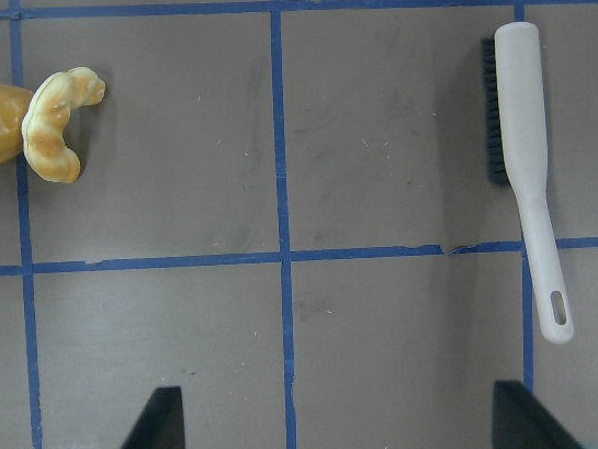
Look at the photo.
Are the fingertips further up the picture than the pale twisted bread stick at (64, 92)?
no
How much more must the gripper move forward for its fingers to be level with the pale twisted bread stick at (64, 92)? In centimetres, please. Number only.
28.1
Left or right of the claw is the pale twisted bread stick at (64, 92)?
left
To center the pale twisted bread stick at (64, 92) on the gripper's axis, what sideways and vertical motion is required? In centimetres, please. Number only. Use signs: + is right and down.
[-21.0, -13.0]
